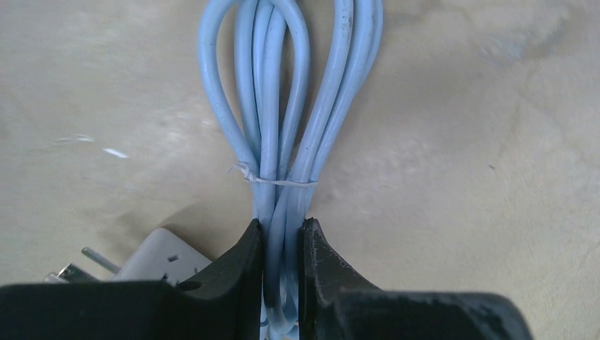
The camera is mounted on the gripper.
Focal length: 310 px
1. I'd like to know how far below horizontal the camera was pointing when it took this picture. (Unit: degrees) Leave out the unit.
71
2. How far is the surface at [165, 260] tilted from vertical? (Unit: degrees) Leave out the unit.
15
